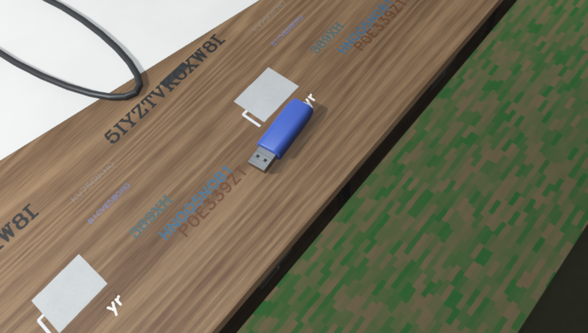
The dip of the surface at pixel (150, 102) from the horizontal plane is 0°.
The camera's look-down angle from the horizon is 62°.
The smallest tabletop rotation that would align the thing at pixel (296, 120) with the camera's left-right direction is 56°.
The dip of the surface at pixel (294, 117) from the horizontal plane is 1°.
